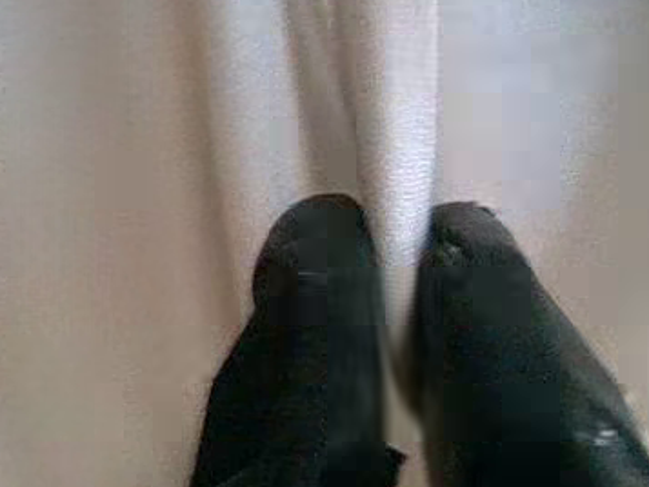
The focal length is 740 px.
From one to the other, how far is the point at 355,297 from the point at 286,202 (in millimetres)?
33

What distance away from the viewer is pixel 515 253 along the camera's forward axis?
0.076m

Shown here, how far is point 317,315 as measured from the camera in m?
0.069

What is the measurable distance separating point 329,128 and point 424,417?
0.043 m

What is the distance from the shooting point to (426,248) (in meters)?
0.081

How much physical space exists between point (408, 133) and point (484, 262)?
1.8 cm

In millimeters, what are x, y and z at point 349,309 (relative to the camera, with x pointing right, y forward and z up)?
(2, 71, -6)

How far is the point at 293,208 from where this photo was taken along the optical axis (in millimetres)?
81

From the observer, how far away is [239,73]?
10.0 centimetres

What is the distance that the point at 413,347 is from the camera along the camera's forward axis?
0.269 feet

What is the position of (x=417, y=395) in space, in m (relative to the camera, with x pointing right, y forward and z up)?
(0.010, 0.082, -0.017)

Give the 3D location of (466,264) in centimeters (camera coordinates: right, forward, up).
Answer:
(1.4, 7.4, -0.2)

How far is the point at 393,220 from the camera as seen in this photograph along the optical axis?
8.2 centimetres

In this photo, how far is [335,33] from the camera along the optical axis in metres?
0.090

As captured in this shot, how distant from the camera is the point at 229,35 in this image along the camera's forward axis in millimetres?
98
